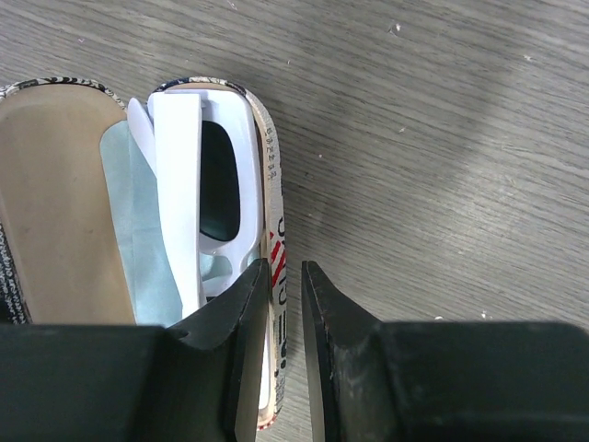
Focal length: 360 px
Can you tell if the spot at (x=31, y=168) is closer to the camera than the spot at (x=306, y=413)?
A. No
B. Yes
B. Yes

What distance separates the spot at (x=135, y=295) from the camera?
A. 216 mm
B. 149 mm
B. 149 mm

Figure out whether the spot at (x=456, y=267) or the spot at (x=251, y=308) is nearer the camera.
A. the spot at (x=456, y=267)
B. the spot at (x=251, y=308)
B. the spot at (x=251, y=308)

